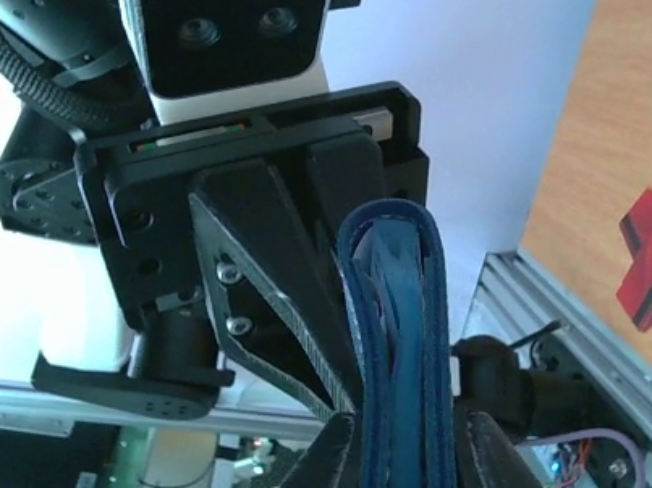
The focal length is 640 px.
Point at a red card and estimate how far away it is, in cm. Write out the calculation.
Position in the image: (644, 286)
Edges: (640, 249), (645, 329)
Span in pixels = √((645 − 640)² + (329 − 249)²) = 80 px
Real span ≈ 7.3 cm
Depth = focal length × real span ÷ span in pixels = 640 × 7.3 ÷ 80 = 58.4 cm
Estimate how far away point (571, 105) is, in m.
0.752
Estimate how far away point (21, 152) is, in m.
0.254
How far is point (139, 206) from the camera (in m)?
0.164
